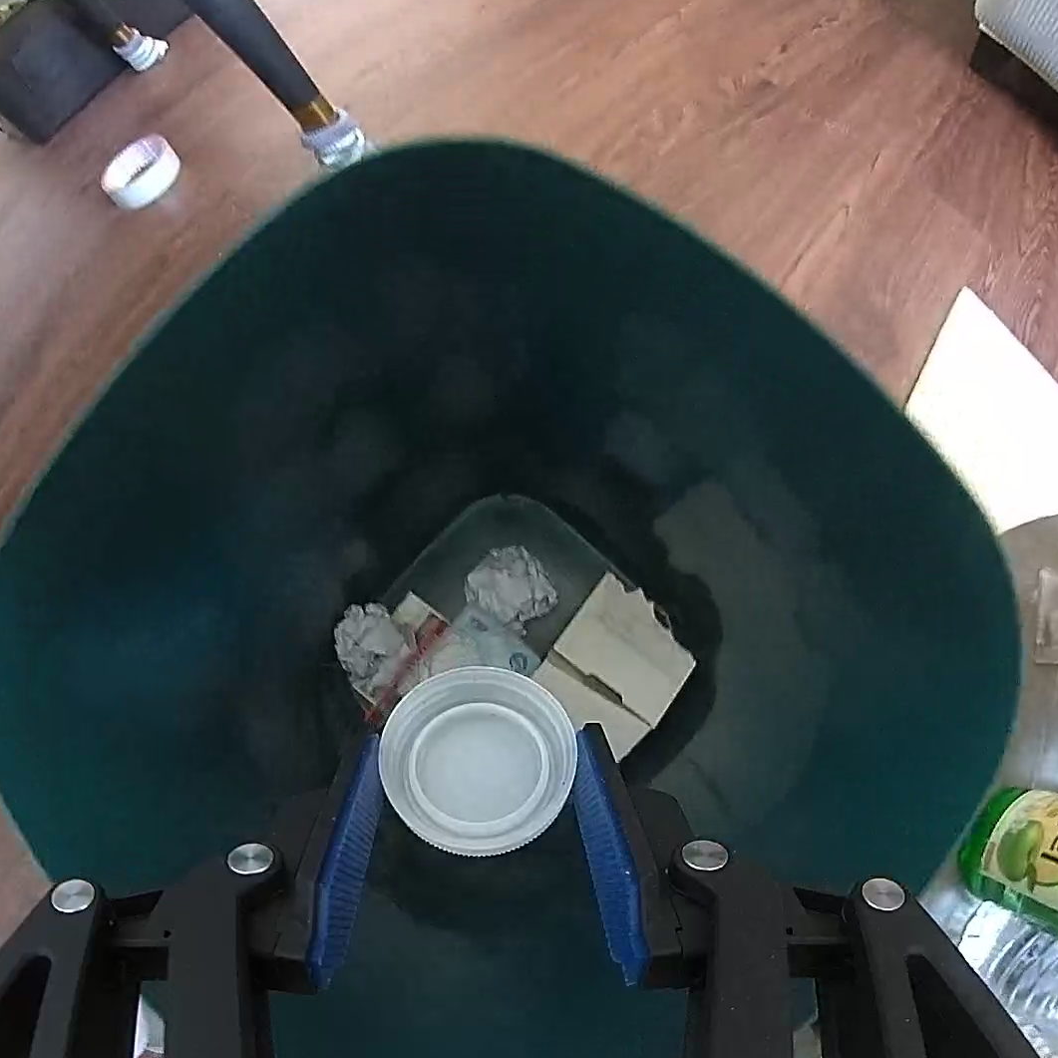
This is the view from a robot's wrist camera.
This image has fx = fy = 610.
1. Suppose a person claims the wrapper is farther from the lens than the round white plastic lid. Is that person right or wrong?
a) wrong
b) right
b
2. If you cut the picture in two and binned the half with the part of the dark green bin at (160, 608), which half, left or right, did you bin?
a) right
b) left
b
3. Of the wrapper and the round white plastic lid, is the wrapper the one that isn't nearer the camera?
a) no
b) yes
b
